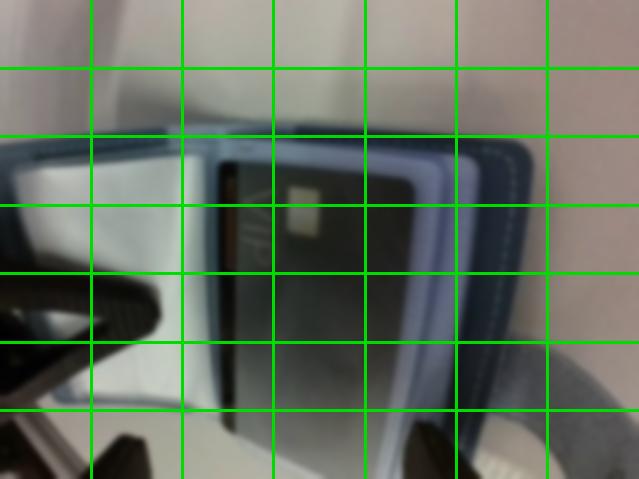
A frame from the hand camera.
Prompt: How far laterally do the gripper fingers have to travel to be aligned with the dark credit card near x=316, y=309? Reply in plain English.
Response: With respect to the gripper tips, the lateral displacement of the dark credit card near x=316, y=309 is 12 mm right.

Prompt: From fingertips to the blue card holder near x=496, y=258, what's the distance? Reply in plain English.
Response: Distance from the fingertips to the blue card holder near x=496, y=258: 67 mm.

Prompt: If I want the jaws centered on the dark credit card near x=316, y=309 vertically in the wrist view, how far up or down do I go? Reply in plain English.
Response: Looking through the wrist camera, the vertical separation between the gripper's forward line and the dark credit card near x=316, y=309 is 27 mm up.

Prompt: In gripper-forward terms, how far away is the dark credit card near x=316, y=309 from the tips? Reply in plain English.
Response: To be level with the dark credit card near x=316, y=309, the gripper must still advance 22 mm.

